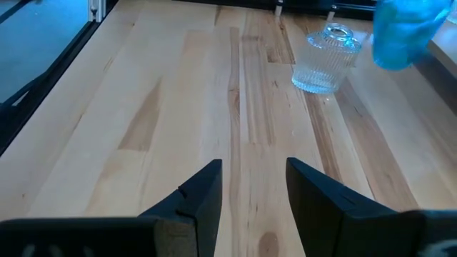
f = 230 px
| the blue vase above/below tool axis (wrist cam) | 7.7 cm up |
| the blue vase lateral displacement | 17.7 cm right |
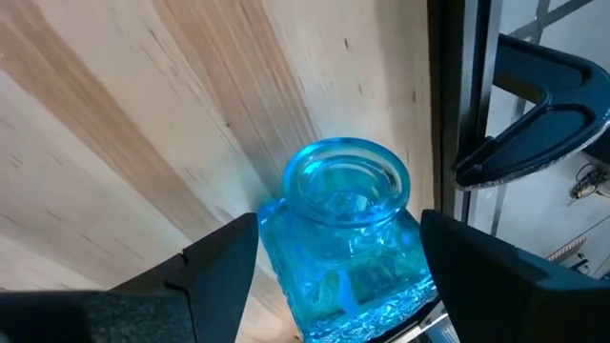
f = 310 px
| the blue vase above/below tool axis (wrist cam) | 0.8 cm down |
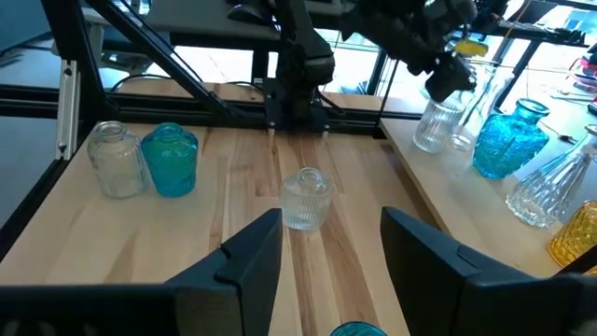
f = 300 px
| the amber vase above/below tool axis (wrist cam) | 15.4 cm down |
